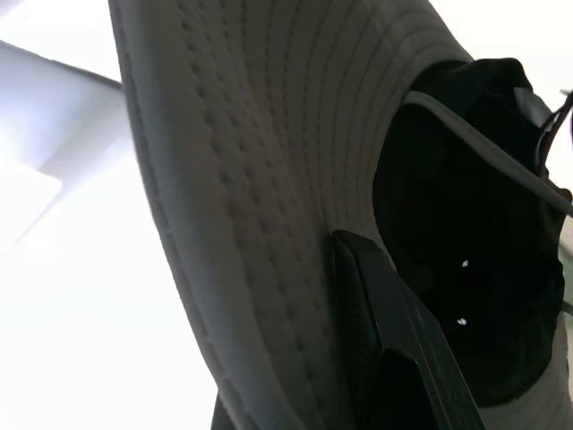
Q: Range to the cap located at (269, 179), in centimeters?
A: 6.8 centimeters
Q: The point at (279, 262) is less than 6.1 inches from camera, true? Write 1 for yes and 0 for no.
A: 1
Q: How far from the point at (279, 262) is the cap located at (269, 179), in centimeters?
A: 1.6 centimeters
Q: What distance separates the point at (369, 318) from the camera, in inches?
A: 2.5 inches
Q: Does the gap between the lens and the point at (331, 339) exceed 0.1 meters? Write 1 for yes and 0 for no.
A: 0
